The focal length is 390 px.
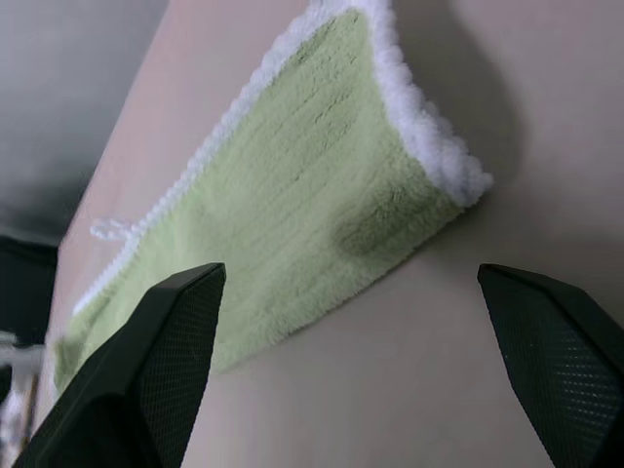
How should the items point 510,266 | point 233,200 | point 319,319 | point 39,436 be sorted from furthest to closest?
point 233,200 → point 319,319 → point 510,266 → point 39,436

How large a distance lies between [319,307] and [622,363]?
0.096 metres

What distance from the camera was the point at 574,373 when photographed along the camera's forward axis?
65mm

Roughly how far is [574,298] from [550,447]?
0.029m

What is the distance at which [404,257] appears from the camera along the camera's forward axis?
11.6 cm

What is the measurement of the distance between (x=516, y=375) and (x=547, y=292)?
23mm

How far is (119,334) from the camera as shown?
6.4 centimetres

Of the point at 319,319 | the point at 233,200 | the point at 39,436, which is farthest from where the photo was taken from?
the point at 233,200

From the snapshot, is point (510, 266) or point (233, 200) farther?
point (233, 200)

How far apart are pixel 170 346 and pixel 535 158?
0.315 feet

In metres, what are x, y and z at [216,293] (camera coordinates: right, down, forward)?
(-0.023, 0.015, 0.096)

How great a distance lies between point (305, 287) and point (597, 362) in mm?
101

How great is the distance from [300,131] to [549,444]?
13.1cm

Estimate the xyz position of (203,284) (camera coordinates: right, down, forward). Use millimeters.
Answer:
(-23, 11, 85)

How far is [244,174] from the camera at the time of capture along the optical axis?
19.6 cm

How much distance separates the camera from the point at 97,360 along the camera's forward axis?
0.199ft

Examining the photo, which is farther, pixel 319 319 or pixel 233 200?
pixel 233 200

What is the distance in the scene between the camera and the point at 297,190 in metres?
0.156

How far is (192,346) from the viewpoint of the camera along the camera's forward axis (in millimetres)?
76

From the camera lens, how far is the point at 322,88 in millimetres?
152

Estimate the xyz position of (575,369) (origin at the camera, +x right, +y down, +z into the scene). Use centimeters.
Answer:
(4.6, 2.3, 6.5)

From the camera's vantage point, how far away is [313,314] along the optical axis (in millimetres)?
146

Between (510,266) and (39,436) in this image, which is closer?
(39,436)
